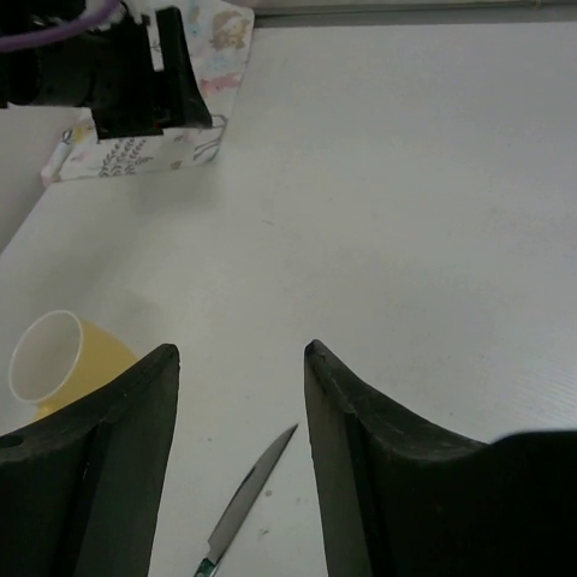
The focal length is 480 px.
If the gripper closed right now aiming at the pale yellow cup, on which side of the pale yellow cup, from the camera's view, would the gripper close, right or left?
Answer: right
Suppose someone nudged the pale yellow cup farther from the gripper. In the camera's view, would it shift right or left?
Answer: left
